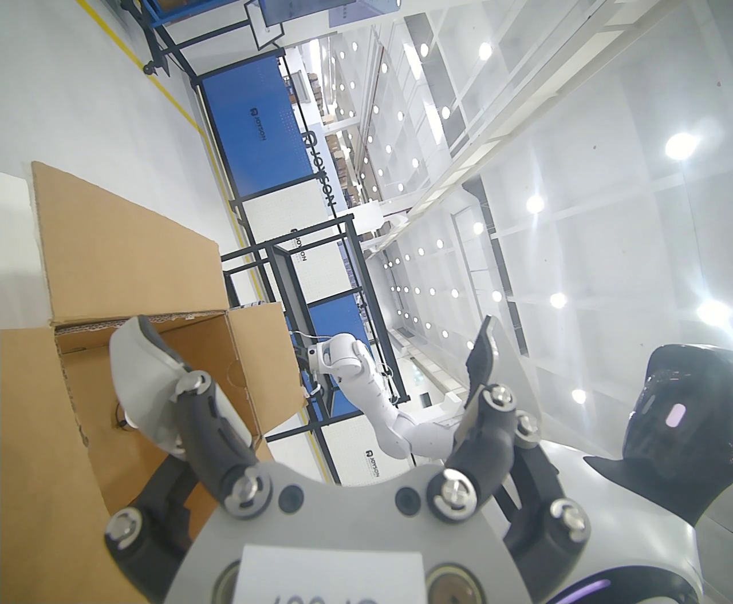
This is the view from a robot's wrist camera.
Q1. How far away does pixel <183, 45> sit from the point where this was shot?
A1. 2.38 m.

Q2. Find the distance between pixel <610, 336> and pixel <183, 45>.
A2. 6.53 m.

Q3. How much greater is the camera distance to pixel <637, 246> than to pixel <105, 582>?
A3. 3.40 m.

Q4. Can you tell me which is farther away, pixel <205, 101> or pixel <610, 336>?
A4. Pixel <610, 336>.

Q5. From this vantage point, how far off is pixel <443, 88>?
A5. 4.84 m.

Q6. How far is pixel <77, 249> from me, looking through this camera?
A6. 0.20 m.

